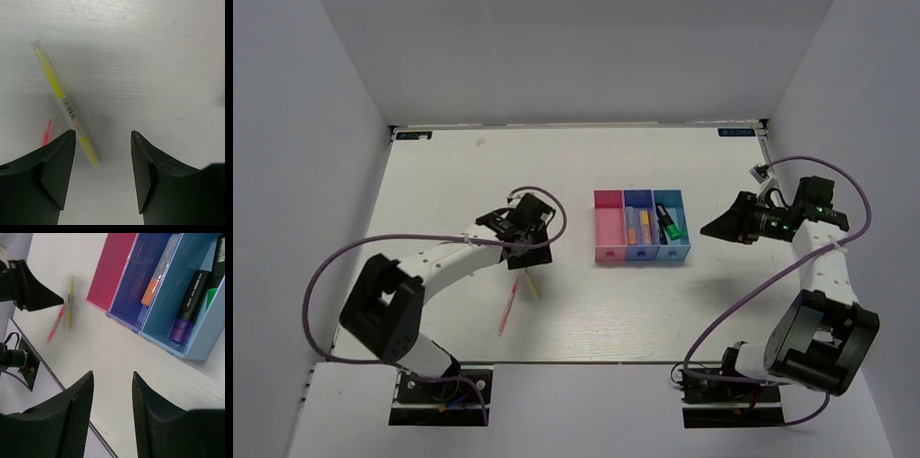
### The purple highlighter at <187, 307>, left of the hand or right of it?
right

### The green highlighter at <220, 260>, left of the hand or right of it?
right

### How far does the hand need to go straight ahead to be even with the green highlighter at <220, 260>? I need it in inches.
6.6

### How deep is the purple highlighter at <187, 307> relative to the fingertips, in the gripper's pointing direction? I need it in inches.
5.8

